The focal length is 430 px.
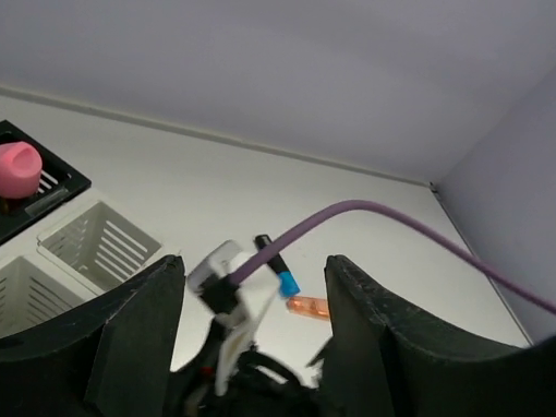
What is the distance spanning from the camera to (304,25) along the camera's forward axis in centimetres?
69.4

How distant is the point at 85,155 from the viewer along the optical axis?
59.9cm

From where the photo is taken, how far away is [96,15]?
0.60 metres

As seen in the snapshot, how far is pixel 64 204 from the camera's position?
0.38 meters

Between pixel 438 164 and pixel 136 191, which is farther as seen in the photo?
pixel 438 164

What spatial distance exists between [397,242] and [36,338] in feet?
2.60

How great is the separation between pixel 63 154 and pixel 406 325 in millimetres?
601

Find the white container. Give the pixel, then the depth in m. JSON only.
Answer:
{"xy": [83, 259], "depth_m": 0.438}

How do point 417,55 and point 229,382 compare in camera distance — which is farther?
point 417,55

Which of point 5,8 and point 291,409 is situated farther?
point 5,8

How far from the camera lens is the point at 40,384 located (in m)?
0.06

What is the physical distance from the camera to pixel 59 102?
669mm

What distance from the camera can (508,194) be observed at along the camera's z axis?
3.063 ft

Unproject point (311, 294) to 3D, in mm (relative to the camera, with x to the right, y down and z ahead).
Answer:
(48, 125, 623)

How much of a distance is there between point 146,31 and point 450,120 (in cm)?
65.3

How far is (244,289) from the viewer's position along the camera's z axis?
0.23 m

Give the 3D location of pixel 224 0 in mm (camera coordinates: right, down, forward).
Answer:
(-80, -308, 634)

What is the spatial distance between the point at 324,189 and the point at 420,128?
0.923 feet
